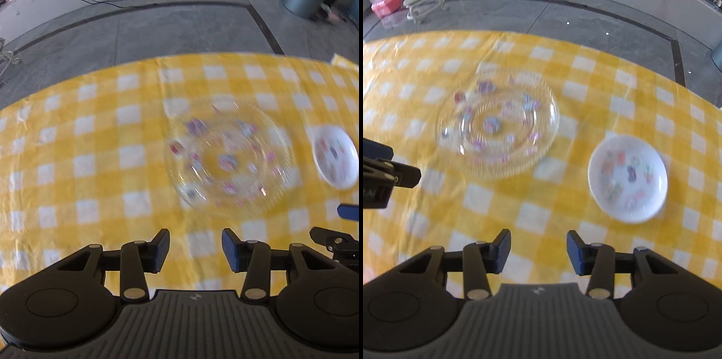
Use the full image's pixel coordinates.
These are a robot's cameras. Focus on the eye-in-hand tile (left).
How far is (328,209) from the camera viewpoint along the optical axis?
0.24 meters

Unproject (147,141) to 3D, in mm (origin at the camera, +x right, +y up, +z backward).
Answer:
(-41, 49, -260)

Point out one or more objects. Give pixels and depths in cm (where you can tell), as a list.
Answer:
- small white bowl (335, 157): 25.4 cm
- yellow checked tablecloth (84, 165): 25.5 cm
- clear glass plate (228, 154)

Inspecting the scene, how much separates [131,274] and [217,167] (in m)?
0.20

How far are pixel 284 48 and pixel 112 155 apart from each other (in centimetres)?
105.3

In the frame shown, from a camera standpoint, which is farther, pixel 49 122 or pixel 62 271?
pixel 49 122

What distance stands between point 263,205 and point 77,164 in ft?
0.82

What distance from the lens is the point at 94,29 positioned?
0.84 m

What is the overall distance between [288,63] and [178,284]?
1.301 ft

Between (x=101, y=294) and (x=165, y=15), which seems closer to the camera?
(x=101, y=294)

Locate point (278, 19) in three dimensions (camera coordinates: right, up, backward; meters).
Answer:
(0.582, 1.001, -0.864)

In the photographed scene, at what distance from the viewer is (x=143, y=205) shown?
9.63 inches

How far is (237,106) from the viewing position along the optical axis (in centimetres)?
27.0

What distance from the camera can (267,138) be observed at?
26.1cm

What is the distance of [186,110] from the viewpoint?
269mm

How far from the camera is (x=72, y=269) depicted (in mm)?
75

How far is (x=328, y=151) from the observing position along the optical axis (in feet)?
0.84

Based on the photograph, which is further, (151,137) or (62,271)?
(151,137)
